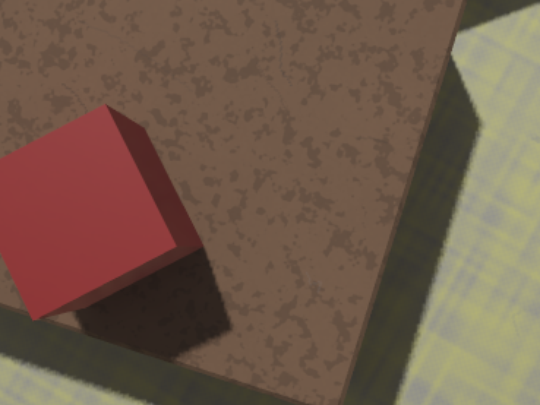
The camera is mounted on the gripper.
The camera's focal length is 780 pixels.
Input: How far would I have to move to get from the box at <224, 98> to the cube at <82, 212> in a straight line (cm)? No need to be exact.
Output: 3
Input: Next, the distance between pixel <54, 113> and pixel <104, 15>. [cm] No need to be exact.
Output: 2
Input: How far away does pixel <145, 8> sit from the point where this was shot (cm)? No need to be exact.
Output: 13
